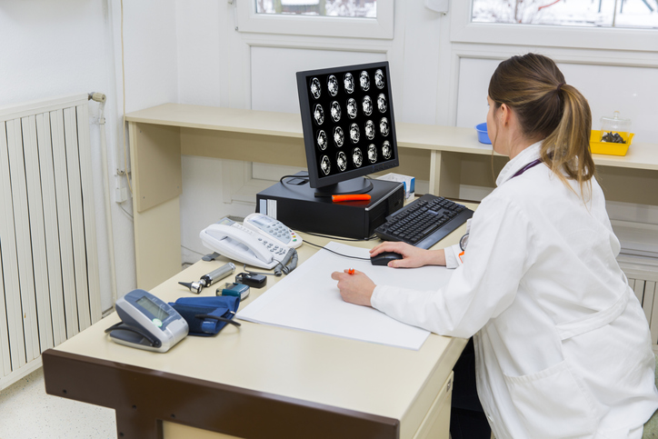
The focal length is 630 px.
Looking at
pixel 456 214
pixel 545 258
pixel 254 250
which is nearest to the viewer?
pixel 545 258

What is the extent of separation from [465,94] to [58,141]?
1.58 m

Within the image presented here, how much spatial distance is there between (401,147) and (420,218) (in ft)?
2.69

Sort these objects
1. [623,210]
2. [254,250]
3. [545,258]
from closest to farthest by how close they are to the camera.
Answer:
[545,258] → [254,250] → [623,210]

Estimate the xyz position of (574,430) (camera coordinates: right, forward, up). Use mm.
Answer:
(469, 1201, -402)

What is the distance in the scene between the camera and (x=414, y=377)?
1.10 metres

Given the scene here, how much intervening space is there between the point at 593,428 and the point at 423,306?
1.27ft

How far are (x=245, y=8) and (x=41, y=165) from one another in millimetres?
1145

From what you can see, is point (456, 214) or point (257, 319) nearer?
point (257, 319)

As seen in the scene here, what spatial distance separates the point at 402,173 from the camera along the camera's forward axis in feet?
8.73

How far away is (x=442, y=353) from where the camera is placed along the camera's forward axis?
3.91 feet

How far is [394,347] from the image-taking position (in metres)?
1.20

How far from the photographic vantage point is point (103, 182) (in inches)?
103

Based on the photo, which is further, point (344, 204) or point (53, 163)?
point (53, 163)

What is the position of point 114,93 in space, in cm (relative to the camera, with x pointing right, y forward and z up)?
(-88, 260, 52)

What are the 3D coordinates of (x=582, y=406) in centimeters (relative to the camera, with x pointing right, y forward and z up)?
(48, 119, -35)

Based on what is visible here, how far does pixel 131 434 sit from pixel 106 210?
165 cm

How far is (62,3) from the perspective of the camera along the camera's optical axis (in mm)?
2309

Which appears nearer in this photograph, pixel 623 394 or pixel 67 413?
pixel 623 394

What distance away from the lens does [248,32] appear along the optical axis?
111 inches

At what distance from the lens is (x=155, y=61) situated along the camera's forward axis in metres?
2.83

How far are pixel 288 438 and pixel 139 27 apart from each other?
7.12 feet

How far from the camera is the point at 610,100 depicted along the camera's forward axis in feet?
7.84
